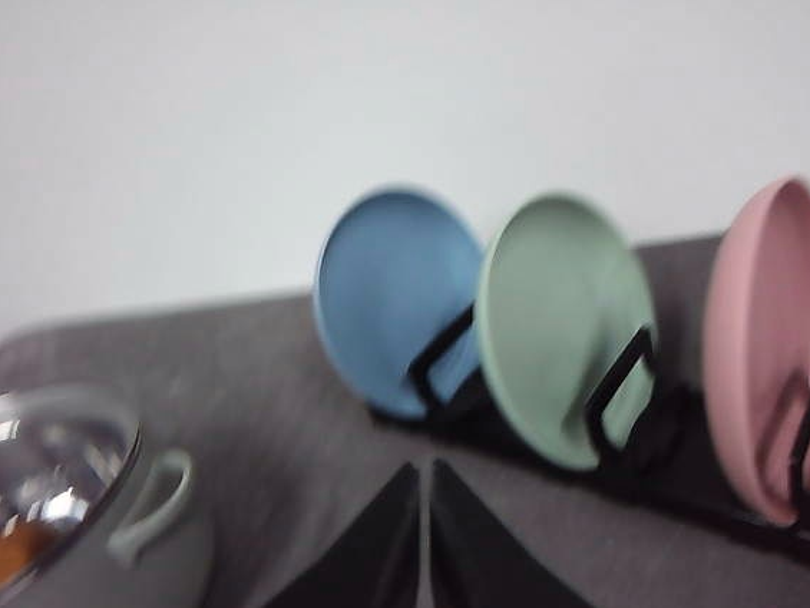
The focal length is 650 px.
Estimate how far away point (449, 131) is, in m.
0.731
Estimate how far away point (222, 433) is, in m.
0.650
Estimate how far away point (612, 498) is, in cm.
45.7
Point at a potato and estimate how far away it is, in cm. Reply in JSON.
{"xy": [2, 561], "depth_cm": 41.2}
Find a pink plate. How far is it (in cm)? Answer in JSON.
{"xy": [769, 346], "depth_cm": 41.7}
